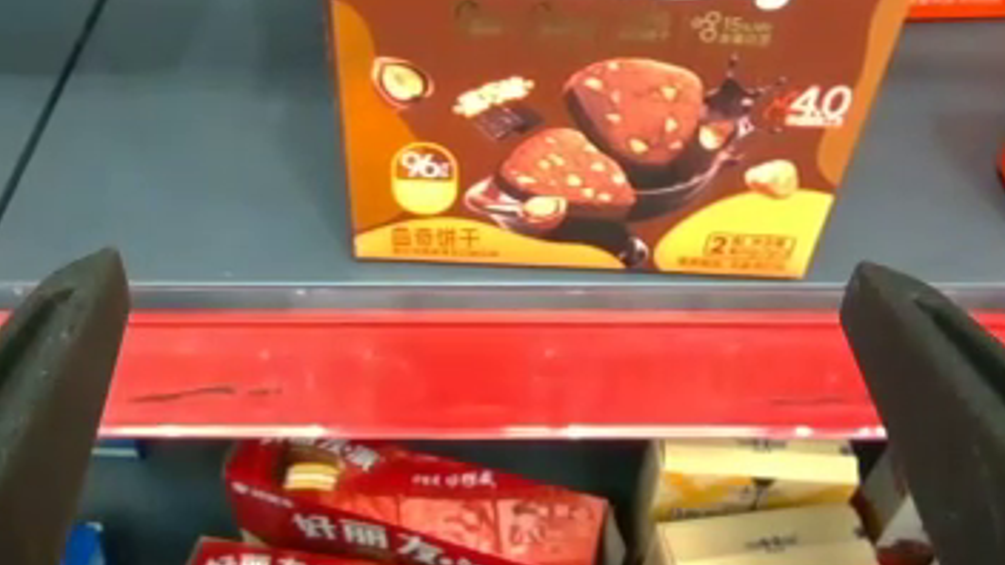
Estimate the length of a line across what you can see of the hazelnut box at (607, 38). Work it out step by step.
Actual size ≈ 13.0 cm
Edges: (332, 38), (895, 38)
Apparent size = 895 − 332 = 563 px
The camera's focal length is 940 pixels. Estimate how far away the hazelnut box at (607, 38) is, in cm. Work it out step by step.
Distance = focal length × actual size ÷ apparent size = 940 × 13.0 ÷ 563 = 21.7 cm
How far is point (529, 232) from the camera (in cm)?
26.9
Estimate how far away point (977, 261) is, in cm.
28.1
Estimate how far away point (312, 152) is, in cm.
32.9
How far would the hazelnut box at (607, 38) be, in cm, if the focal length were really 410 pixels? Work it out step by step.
Distance = focal length × actual size ÷ apparent size = 410 × 13.0 ÷ 563 = 9.5 cm
